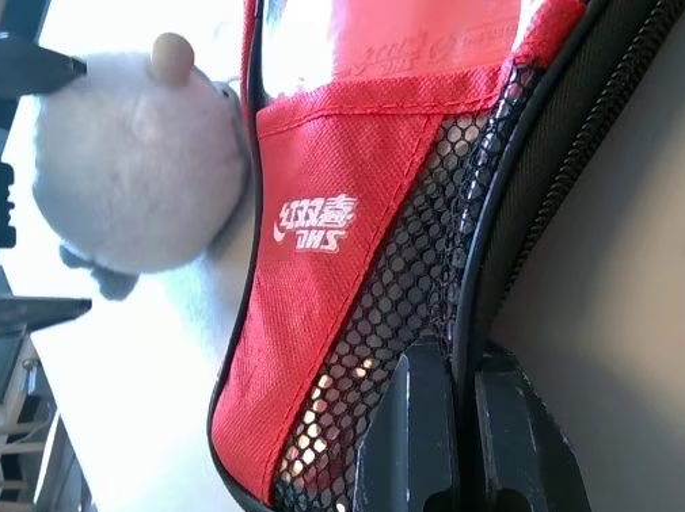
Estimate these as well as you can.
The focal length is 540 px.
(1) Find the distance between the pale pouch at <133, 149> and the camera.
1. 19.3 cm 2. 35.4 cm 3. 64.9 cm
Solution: 1. 19.3 cm
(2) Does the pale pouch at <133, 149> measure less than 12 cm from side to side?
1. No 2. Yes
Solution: 2. Yes
